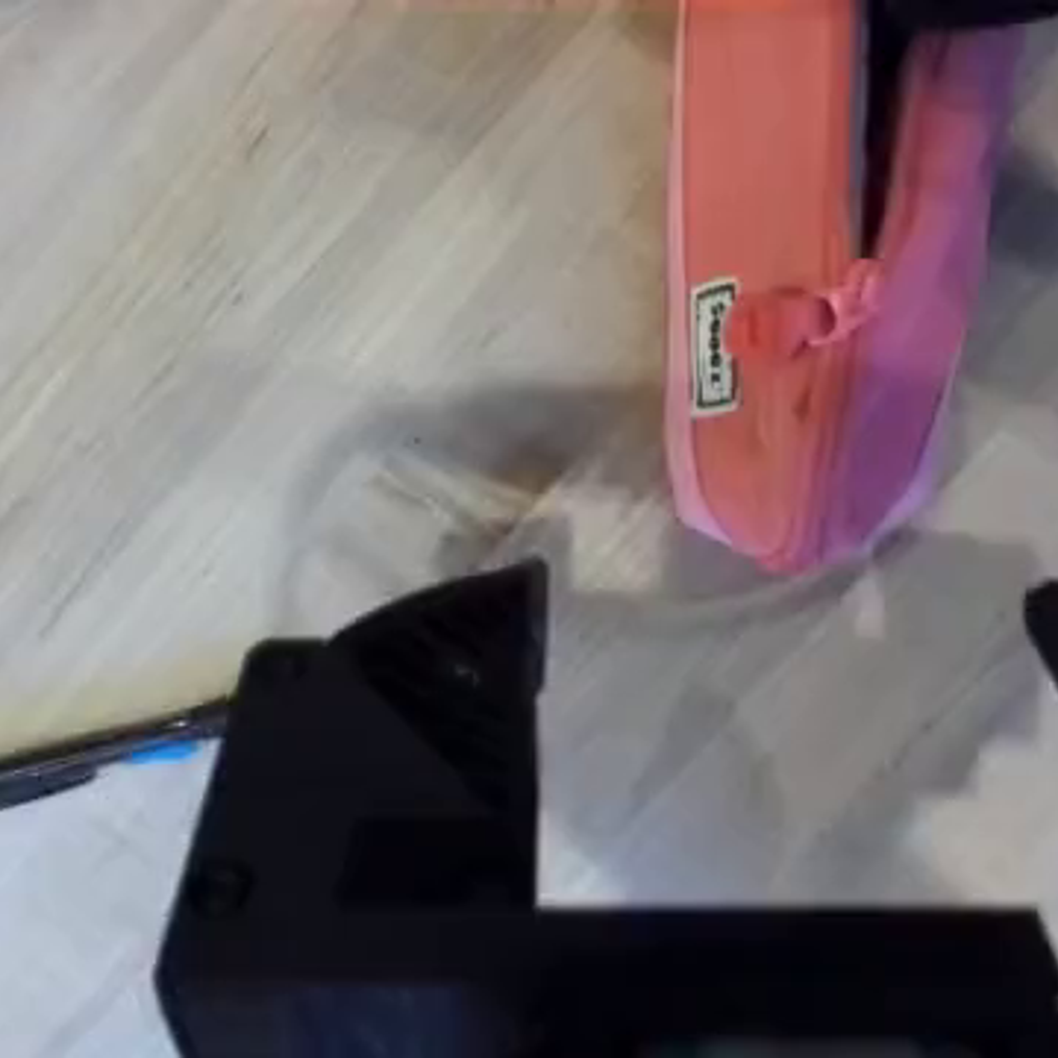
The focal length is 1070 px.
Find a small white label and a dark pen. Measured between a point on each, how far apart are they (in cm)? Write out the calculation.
Small white label: pixel (715, 371), depth ≈ 29.2 cm
Dark pen: pixel (36, 774), depth ≈ 35.0 cm
Gap across the image ≈ 24.6 cm
Depth gap = 35.0 - 29.2 = 5.8 cm
Straight-line distance = √(gap across the image² + depth gap²) = √(24.6² + 5.8²) = 25.3 cm
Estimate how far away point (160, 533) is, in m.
0.352
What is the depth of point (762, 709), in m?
0.340
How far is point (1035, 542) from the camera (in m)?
0.335
